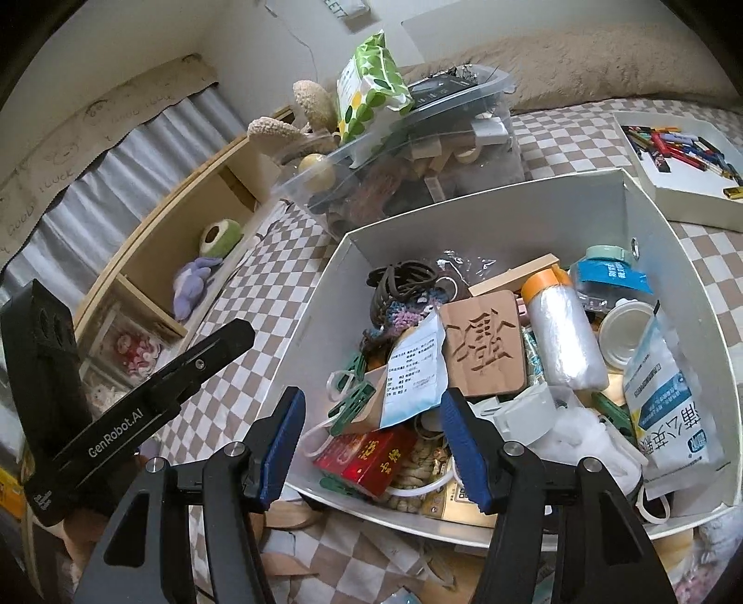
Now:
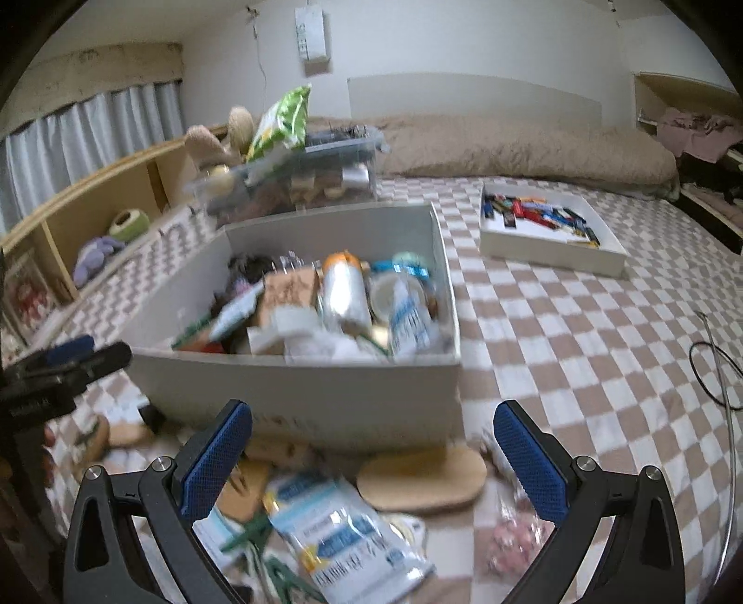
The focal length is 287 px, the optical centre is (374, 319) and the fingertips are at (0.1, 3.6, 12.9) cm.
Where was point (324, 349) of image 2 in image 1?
[566, 442]
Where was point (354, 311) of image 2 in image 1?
[593, 373]
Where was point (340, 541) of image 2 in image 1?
out of view
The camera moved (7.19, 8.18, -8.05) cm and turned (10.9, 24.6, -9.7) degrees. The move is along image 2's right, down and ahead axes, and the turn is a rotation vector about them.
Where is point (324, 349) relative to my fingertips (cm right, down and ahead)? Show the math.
In image 1: (566, 442)
Lens distortion: too large to triangulate
Depth by eye ~ 21.2 cm
Right of the camera = (x - centre x) * depth / focal length = (324 - 374) * 21.2 / 287 = -3.7 cm
Down from the camera = (y - centre y) * depth / focal length = (349 - 319) * 21.2 / 287 = 2.2 cm
From the fingertips = (right, down, depth) - fingertips = (-3.7, 2.2, 21.2) - (0.1, 3.6, 12.9) = (-3.8, -1.4, 8.3) cm
Would closing now pinch that exact spot? no
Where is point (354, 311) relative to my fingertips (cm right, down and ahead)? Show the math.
In image 1: (593, 373)
Lens distortion: too large to triangulate
Depth by eye ~ 23.9 cm
Right of the camera = (x - centre x) * depth / focal length = (354 - 374) * 23.9 / 287 = -1.7 cm
Down from the camera = (y - centre y) * depth / focal length = (311 - 319) * 23.9 / 287 = -0.7 cm
From the fingertips = (right, down, depth) - fingertips = (-1.7, -0.7, 23.9) - (0.1, 3.6, 12.9) = (-1.8, -4.3, 11.0) cm
Would closing now pinch that exact spot? no
